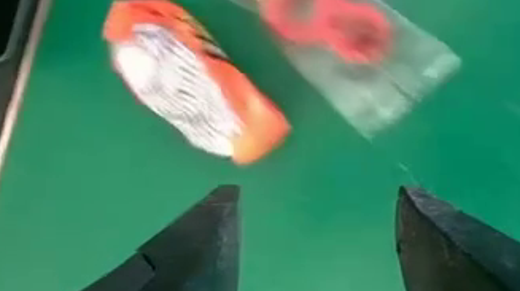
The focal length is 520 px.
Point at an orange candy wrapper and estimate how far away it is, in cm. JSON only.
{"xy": [169, 59], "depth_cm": 17.2}
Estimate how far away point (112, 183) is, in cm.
19.7
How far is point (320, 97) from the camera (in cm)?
17.6
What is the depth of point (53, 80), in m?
0.205
